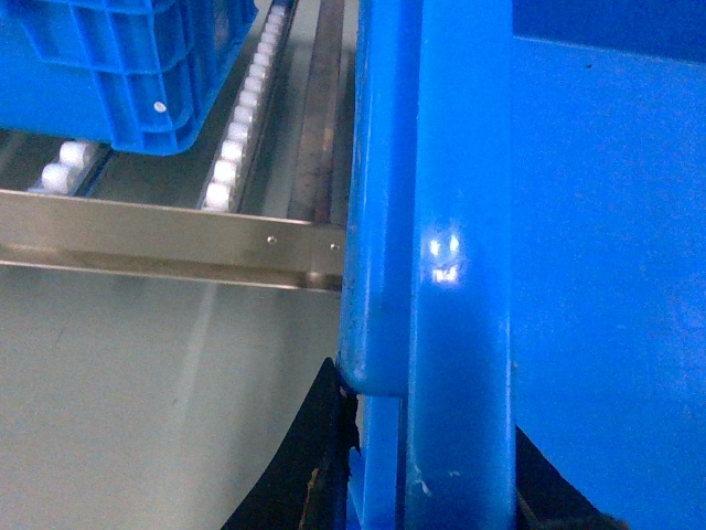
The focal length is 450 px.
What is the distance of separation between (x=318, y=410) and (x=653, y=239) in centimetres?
23.9

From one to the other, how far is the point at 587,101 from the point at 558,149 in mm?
40

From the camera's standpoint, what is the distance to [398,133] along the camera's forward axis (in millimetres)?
75

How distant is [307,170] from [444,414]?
1.276 feet

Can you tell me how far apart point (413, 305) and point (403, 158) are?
2.5 cm

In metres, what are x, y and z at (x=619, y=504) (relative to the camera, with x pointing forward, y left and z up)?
(0.208, -0.121, -0.108)

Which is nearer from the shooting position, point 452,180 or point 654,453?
point 452,180

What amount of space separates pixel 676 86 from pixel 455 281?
0.297 metres

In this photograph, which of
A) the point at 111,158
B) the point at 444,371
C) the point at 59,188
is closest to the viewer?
the point at 444,371

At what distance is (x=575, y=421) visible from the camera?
215mm

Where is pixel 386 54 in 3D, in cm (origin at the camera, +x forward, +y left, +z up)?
(7.6, -0.4, 3.8)

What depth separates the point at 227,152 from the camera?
17.36 inches

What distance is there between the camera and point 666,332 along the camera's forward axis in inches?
9.20

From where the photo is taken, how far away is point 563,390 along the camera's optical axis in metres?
0.217

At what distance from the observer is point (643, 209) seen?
0.809ft

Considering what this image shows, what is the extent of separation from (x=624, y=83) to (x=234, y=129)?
1.159ft

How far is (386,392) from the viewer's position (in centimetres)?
7.1

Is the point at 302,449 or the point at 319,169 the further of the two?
the point at 319,169

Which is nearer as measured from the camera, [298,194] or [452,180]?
[452,180]

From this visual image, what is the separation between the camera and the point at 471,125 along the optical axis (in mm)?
69

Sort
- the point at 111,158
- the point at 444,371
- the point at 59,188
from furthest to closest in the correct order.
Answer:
the point at 111,158 → the point at 59,188 → the point at 444,371

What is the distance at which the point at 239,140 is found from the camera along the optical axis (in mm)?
458

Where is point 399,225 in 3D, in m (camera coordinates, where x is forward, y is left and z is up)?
(0.074, -0.006, 0.008)
